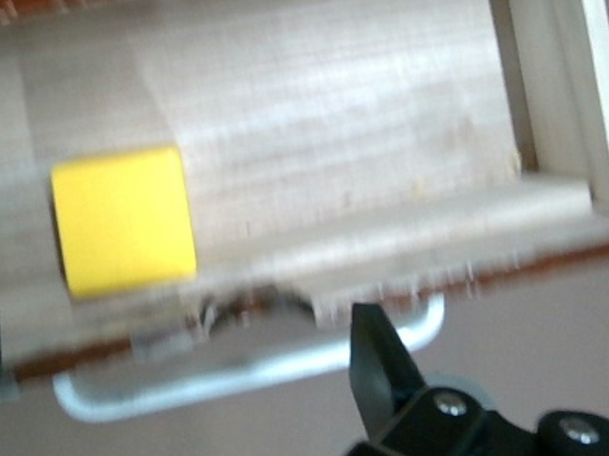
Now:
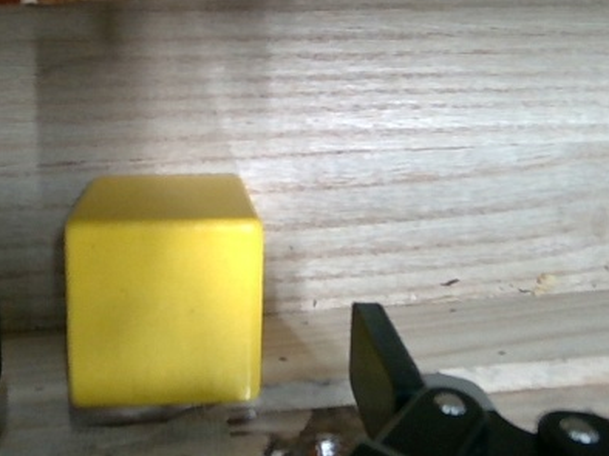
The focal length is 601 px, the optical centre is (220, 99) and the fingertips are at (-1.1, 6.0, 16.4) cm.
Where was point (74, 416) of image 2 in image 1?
[74, 307]
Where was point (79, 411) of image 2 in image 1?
[76, 304]
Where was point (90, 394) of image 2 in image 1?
[81, 286]
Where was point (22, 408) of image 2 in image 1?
[39, 313]
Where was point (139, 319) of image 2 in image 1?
[107, 230]
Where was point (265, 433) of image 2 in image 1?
[203, 294]
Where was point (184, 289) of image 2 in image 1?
[134, 205]
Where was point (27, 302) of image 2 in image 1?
[37, 255]
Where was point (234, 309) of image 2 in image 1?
[168, 213]
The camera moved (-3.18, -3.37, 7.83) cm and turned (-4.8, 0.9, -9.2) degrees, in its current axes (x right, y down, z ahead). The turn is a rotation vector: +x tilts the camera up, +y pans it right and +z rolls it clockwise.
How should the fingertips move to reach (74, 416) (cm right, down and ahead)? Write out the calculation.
In image 1: (74, 307)
Lens distortion: small
With the camera's turn undone = (74, 307) rotated by (4.8, -0.9, 9.2) degrees = (41, 227)
Disparity in y = 227 - 416 = -189 px
Pixels from centre = 227 - 99 = 128 px
Depth = (focal length * move down - pixels from centre * move ahead) / disparity = (601 * (-3.37) - 128 * 7.83) / (-189) = (-2025.37 - 1002.24) / (-189) = -3027.61 / (-189) = 16.0 cm
Right of the camera = (x - centre x) * depth / focal length = (74 - 220) * 16.0 / 601 = -3.9 cm
Down from the camera = (y - centre y) * depth / focal length = (416 - 99) * 16.0 / 601 = 8.4 cm
Offset = (right, down, depth) - fingertips = (-3.9, 8.4, 16.0) - (-1.1, 6.0, 16.4) = (-2.8, 2.4, -0.4) cm
Between the fingers? no
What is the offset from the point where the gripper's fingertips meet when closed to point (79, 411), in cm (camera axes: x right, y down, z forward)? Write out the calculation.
In image 1: (76, 304)
Lens distortion: small
With the camera's turn undone = (76, 304) rotated by (4.8, -0.9, 9.2) degrees = (43, 225)
Disparity in y = 225 - 411 = -186 px
Pixels from centre = 225 - 99 = 126 px
Depth = (focal length * move down - pixels from centre * move ahead) / disparity = (601 * (-3.37) - 126 * 7.83) / (-186) = (-2025.37 - 986.58) / (-186) = -3011.95 / (-186) = 16.2 cm
Right of the camera = (x - centre x) * depth / focal length = (79 - 220) * 16.2 / 601 = -3.8 cm
Down from the camera = (y - centre y) * depth / focal length = (411 - 99) * 16.2 / 601 = 8.4 cm
Offset = (right, down, depth) - fingertips = (-3.8, 8.4, 16.2) - (-1.1, 6.0, 16.4) = (-2.7, 2.4, -0.2) cm
Between the fingers? no
